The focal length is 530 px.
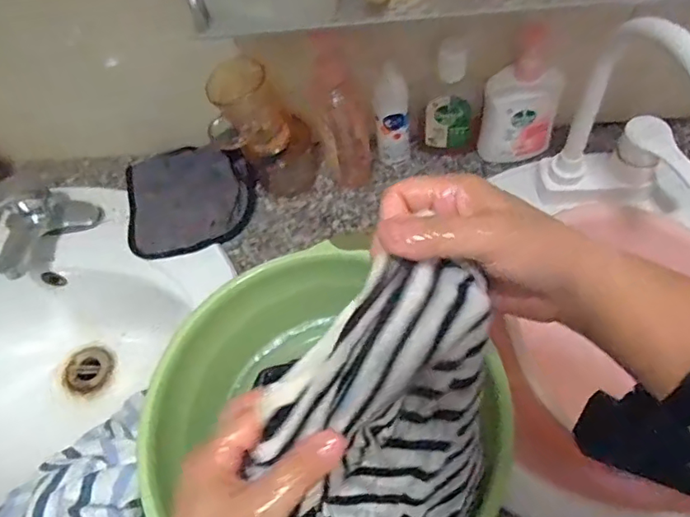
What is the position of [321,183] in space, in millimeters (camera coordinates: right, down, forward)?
(-31, -104, 736)

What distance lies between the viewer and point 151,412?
463 mm

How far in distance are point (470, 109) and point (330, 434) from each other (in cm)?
49.9

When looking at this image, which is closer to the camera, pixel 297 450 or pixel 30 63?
pixel 297 450

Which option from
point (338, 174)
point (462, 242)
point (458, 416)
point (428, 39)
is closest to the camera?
point (462, 242)

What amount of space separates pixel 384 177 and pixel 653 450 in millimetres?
508

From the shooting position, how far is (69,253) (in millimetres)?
724

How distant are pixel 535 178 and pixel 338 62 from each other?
0.932 ft

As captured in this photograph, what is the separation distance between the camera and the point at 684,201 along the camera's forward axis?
63.1cm

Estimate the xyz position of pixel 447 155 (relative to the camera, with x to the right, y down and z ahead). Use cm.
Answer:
(14.4, -14.4, 73.5)

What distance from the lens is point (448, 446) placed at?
0.331 meters

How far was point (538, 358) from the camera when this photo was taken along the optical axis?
502mm

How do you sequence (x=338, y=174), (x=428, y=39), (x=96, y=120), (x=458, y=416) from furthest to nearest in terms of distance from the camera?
1. (x=96, y=120)
2. (x=338, y=174)
3. (x=428, y=39)
4. (x=458, y=416)

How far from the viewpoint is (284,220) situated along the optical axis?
2.343 ft

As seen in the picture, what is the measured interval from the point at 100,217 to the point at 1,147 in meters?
0.249

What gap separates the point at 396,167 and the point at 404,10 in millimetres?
303

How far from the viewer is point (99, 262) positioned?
72.0cm

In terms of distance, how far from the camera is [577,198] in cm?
64.6

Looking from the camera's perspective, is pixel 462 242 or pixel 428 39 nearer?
pixel 462 242

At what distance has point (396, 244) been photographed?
0.256m

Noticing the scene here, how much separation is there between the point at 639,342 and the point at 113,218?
658mm

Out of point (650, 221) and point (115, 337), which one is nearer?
point (650, 221)

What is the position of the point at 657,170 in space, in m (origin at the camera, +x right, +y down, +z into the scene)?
(0.386, -0.108, 0.632)
